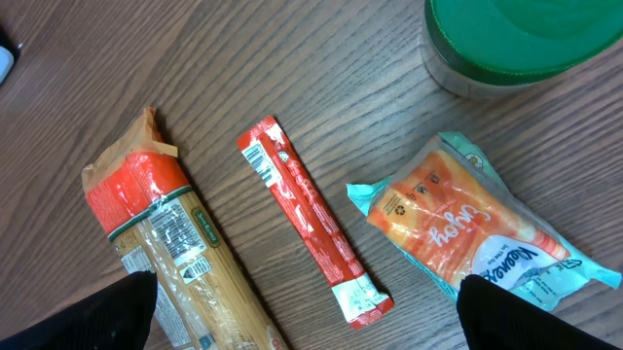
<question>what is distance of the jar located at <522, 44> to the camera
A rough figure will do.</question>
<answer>10 centimetres.</answer>
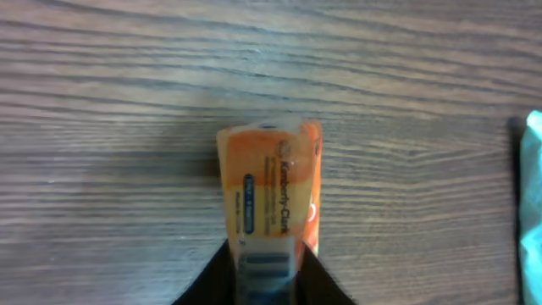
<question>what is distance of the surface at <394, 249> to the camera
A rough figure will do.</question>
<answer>16 centimetres.</answer>
